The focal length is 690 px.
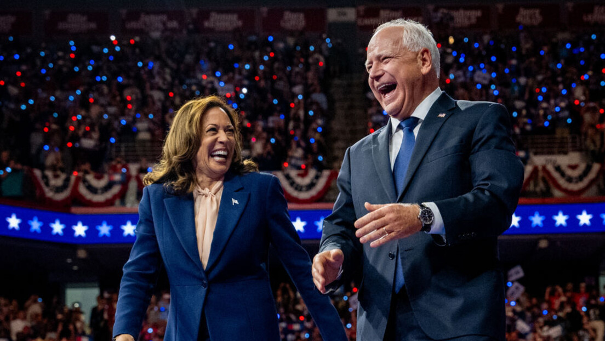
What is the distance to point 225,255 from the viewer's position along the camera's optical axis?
2740mm

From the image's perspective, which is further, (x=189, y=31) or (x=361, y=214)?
(x=189, y=31)

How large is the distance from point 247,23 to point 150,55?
3283 millimetres

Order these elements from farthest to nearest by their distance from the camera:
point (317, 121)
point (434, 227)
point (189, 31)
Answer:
point (189, 31) > point (317, 121) > point (434, 227)

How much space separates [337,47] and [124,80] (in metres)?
4.99

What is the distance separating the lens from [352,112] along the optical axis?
15562mm

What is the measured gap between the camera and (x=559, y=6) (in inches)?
716

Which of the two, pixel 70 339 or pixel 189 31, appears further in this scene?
pixel 189 31

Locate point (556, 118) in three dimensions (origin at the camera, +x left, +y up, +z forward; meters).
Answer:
(-5.05, 1.03, 13.69)

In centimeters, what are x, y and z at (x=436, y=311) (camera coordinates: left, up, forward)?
(-38, -41, 198)

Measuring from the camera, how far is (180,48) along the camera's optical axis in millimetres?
15883

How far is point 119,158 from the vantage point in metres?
12.2

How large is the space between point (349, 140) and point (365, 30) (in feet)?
15.2

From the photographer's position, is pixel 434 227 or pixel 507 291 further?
pixel 507 291

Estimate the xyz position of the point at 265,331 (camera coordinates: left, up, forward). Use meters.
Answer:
(0.15, -0.64, 2.73)

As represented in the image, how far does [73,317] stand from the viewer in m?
11.1

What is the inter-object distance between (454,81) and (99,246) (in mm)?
7748

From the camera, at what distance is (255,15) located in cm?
1809

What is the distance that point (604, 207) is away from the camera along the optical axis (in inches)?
461

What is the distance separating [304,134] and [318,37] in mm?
5421

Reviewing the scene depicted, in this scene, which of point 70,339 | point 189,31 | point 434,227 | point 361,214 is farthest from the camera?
point 189,31

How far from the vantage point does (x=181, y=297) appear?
272cm

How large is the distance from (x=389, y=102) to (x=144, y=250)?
122 cm
